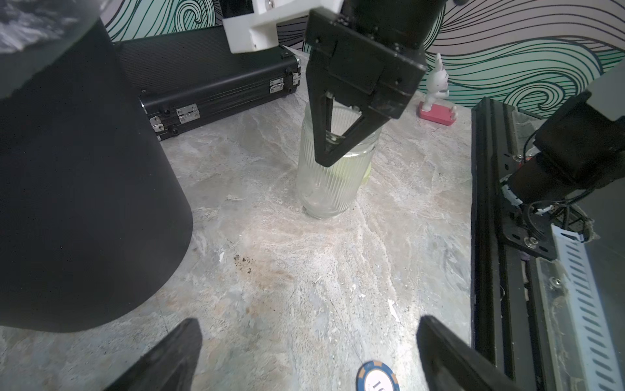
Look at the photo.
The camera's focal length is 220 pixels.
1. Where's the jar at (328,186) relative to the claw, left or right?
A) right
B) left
A
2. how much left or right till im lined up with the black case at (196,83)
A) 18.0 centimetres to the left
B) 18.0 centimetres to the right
A
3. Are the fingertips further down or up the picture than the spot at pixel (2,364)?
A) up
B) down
A
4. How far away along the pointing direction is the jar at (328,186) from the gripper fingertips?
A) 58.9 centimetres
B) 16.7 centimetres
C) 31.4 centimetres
B
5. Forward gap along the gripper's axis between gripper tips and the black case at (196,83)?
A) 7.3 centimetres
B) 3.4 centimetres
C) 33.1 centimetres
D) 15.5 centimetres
C
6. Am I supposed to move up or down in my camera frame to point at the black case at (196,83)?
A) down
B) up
B
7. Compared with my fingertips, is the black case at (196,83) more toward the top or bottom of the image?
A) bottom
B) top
B
